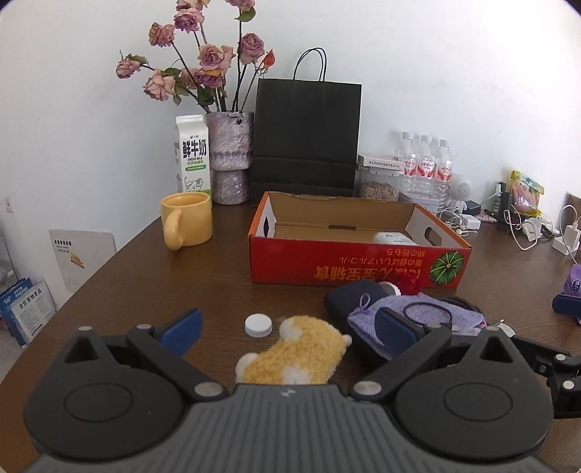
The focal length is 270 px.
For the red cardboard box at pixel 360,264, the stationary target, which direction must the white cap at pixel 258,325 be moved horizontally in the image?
right
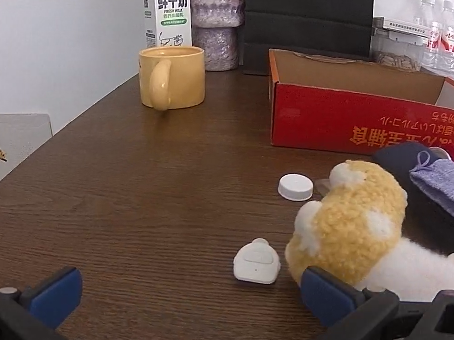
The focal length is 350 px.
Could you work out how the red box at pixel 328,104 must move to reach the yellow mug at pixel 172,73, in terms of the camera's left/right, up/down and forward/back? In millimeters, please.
left by 165 mm, then up by 67 mm, then forward by 118 mm
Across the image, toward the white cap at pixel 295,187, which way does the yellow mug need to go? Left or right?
right
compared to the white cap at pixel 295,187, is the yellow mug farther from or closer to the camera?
farther
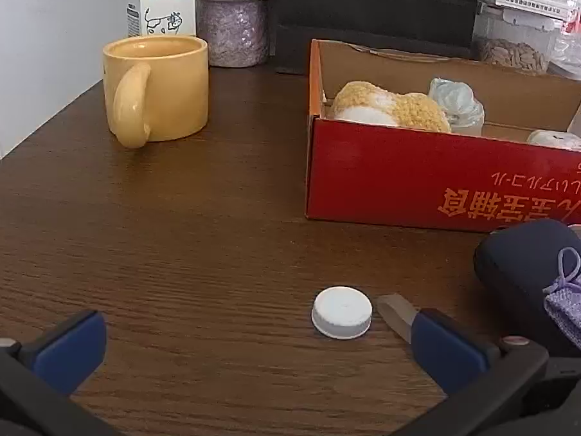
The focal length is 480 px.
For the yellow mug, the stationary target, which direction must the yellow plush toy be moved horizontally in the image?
left
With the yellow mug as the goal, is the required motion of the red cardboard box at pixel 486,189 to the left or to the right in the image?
left
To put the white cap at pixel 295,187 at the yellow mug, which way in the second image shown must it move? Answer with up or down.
up
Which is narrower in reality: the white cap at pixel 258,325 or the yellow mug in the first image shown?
the white cap
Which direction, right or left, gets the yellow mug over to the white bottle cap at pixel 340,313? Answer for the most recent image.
right
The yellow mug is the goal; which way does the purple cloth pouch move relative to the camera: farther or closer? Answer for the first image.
farther
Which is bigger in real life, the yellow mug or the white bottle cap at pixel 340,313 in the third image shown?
the yellow mug
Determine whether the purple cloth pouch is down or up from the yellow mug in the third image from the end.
down
